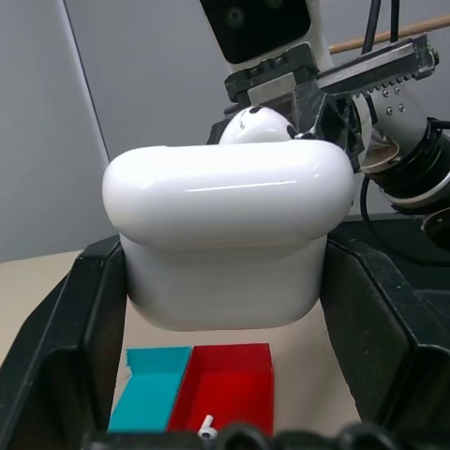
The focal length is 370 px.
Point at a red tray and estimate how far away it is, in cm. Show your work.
Location: (227, 384)
Endpoints: (181, 385), (273, 390)
Apparent size = sqrt((273 - 181)^2 + (390 - 385)^2) = 92 px
Physical size: about 7.8 cm
Depth = focal length * physical size / apparent size = 370 * 7.8 / 92 = 31.4 cm
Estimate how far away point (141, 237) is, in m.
0.074
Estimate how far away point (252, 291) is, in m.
0.089
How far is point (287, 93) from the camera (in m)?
0.156
